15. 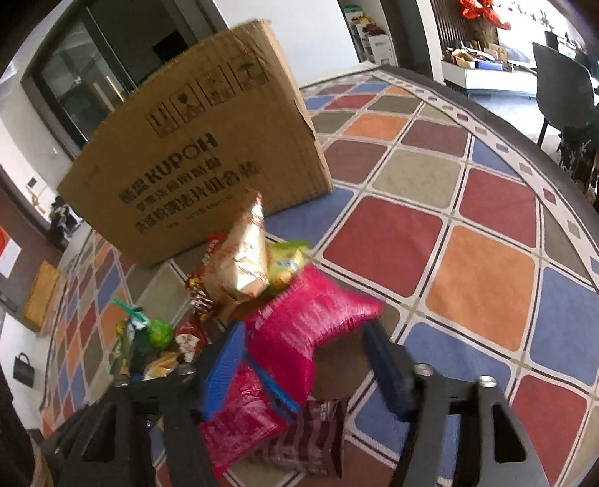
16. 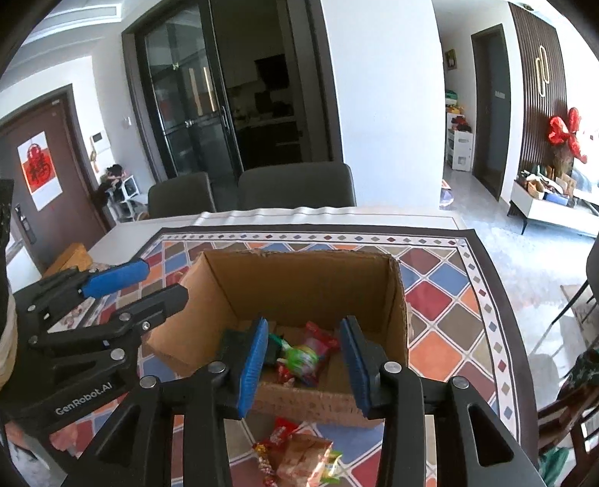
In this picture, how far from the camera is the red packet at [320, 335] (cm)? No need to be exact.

29 cm

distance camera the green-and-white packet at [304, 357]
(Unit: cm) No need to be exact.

26 cm

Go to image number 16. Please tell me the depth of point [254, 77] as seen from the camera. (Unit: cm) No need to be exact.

284 cm

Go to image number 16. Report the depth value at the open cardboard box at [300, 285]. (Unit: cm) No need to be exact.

28 cm

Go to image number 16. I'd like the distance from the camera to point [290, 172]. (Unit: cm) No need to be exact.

70 cm

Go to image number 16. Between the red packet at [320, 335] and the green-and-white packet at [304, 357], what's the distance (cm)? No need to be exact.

4 cm

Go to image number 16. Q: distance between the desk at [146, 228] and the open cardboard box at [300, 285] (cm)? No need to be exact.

81 cm

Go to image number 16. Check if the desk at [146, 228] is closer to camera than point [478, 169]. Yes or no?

Yes

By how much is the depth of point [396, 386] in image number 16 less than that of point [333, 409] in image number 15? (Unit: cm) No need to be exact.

3 cm

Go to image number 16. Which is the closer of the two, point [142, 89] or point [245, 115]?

Point [142, 89]

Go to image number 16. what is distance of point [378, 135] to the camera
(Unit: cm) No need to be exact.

115 cm

